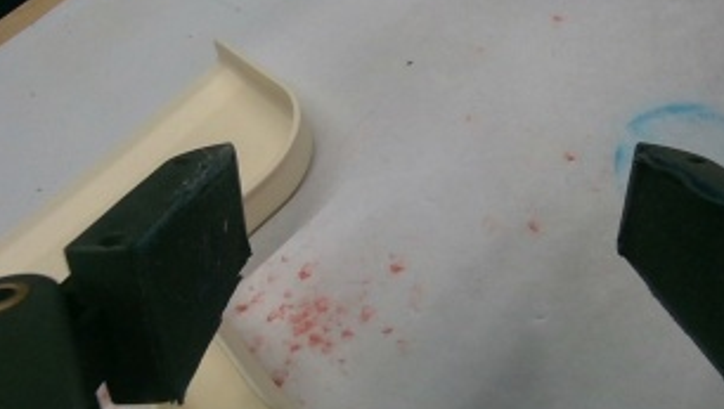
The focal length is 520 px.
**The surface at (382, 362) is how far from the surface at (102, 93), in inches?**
8.8

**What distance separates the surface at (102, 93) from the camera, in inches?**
11.3

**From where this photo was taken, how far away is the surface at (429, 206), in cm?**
17.6

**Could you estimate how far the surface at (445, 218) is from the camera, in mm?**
171

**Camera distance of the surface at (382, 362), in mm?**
152

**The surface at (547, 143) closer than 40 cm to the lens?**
Yes

